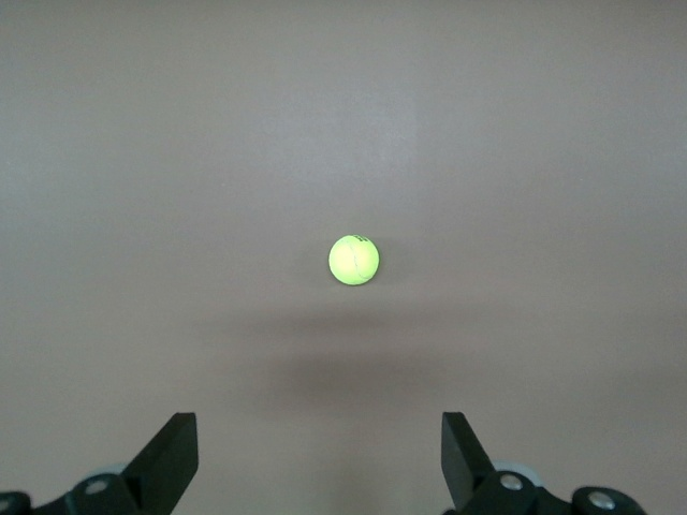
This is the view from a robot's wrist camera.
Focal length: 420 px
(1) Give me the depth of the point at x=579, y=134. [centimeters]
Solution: 55.2
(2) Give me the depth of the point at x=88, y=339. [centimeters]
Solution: 60.9
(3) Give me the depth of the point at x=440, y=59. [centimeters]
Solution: 54.5
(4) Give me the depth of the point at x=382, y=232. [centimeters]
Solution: 57.7
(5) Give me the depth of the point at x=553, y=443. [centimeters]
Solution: 60.6
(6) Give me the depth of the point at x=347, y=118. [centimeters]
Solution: 55.9
